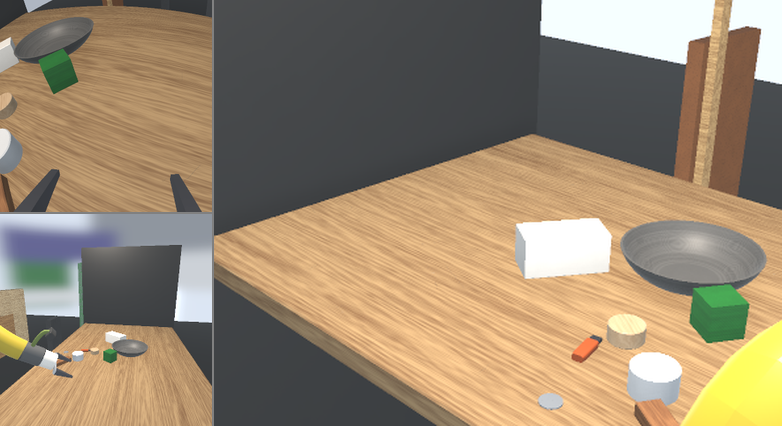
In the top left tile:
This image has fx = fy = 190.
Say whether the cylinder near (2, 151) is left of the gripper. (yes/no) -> yes
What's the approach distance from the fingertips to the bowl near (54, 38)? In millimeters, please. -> 316 millimeters
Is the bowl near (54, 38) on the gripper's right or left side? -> left
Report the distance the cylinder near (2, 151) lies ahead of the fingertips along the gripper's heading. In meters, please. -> 0.036 meters
